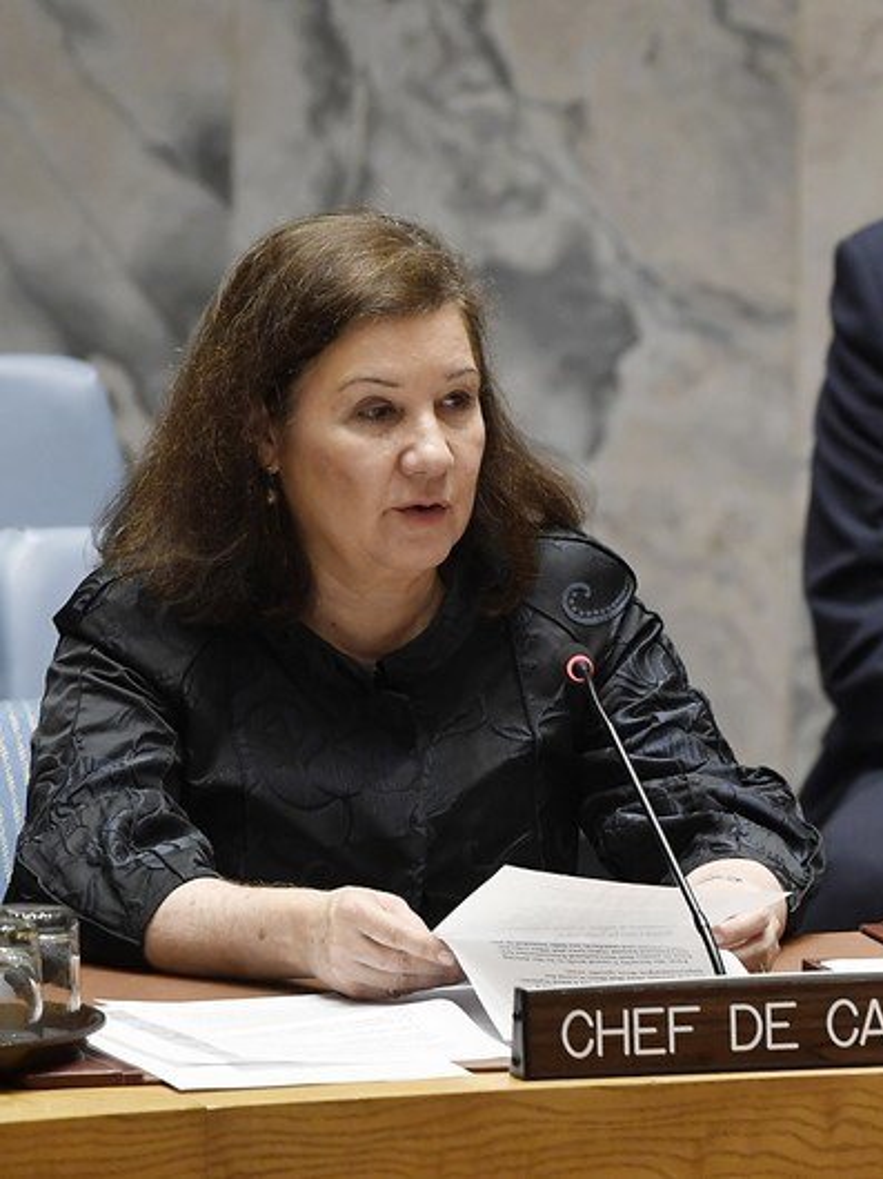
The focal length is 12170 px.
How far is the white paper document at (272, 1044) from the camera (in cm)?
775.5
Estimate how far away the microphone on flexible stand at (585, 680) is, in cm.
788.3
